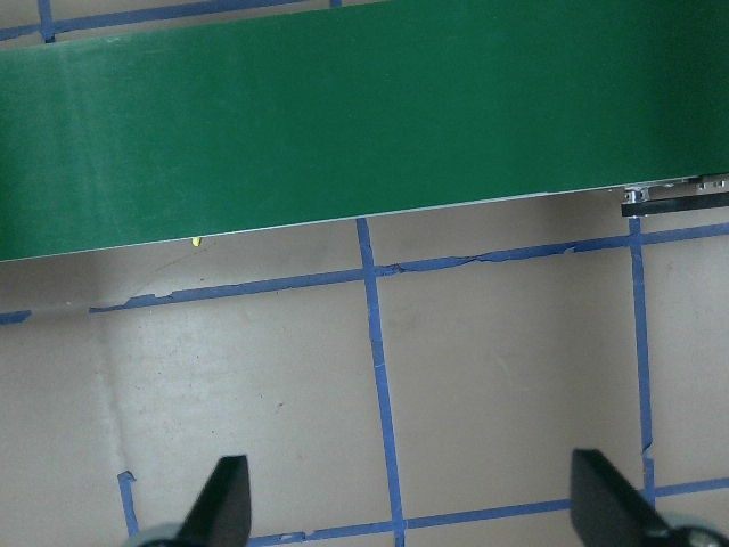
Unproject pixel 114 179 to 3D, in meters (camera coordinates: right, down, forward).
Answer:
(-0.187, -0.068, 0.387)

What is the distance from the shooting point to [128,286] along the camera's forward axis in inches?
18.33

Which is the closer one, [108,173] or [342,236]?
[108,173]

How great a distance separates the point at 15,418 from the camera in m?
0.478

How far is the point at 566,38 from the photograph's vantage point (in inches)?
15.03

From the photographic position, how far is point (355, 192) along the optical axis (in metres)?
0.389

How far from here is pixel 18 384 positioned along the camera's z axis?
1.555 ft

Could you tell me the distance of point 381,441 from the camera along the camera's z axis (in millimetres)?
486

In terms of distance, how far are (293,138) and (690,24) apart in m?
0.303

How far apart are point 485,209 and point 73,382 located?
1.315 feet

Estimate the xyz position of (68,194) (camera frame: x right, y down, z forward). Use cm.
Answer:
(-22.1, -5.8, 38.7)

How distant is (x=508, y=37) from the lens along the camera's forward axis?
381 mm

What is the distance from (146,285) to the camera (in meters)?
0.466

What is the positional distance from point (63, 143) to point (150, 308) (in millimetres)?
155

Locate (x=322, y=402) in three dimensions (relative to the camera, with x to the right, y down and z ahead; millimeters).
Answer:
(-42, 119, 481)

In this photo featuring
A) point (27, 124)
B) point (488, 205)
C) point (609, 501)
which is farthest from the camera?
point (488, 205)

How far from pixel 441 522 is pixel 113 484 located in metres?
0.308

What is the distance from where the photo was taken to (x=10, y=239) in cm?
39.0

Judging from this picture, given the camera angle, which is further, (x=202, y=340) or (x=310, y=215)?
(x=202, y=340)

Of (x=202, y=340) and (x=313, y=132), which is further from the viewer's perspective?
(x=202, y=340)

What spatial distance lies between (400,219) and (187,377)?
0.784 feet

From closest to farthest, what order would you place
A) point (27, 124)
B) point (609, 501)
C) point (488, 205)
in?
point (609, 501) < point (27, 124) < point (488, 205)

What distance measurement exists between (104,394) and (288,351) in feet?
0.565
